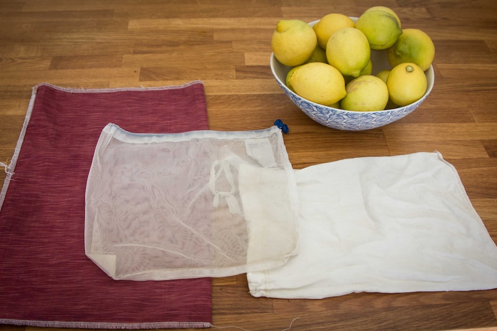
What's the physical length of the lemon at [318, 83]?
86 mm
Would you mind estimating how wide the blue and white patterned bowl at [350, 115] is?
212 mm
is the green lemon at [379, 28] thinner than 100 mm across
True or false?
true
I'm about to grab the lemon at [318, 83]. How wide is it?
61 mm
what depth is the sheer white mesh bag at [190, 203] at
900 mm
